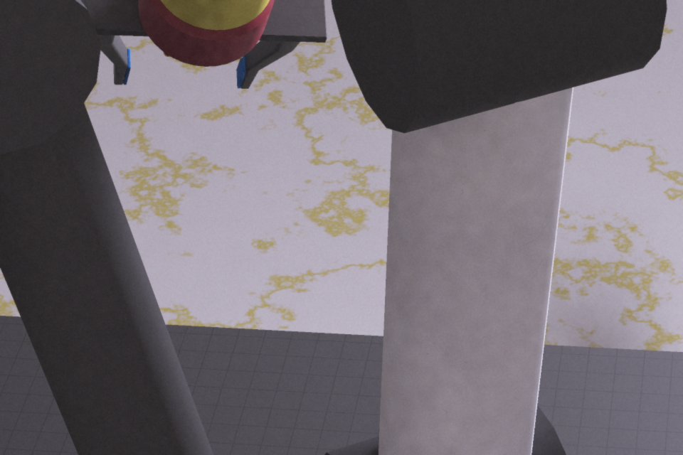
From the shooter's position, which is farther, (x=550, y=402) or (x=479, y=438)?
(x=550, y=402)

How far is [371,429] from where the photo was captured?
1.305m

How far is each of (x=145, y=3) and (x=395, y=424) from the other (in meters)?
0.309

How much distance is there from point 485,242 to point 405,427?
11.6 cm

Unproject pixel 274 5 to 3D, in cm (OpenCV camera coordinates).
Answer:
(-3.3, -10.9, 120.0)

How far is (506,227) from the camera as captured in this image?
2.766ft

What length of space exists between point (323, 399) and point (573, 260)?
1.637m

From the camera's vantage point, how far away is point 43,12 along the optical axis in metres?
0.810

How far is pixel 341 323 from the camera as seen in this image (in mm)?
2866

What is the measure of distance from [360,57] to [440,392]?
15.5 centimetres

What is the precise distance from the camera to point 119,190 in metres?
3.116

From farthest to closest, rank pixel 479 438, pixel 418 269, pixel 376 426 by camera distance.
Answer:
pixel 376 426, pixel 479 438, pixel 418 269

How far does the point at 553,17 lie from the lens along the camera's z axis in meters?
0.769

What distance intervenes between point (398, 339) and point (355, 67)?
129 millimetres

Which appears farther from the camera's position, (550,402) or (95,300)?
(550,402)

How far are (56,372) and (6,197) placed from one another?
89 millimetres

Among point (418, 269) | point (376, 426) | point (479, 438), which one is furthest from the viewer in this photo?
point (376, 426)

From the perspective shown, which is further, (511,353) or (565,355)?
(565,355)

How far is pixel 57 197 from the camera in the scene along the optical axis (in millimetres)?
865

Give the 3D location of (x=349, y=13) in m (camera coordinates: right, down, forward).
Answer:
(0.003, -0.071, 0.811)

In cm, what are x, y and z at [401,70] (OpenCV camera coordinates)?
(1.9, -5.0, 77.5)

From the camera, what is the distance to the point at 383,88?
2.617 feet

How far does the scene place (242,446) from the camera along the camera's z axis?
1.300m
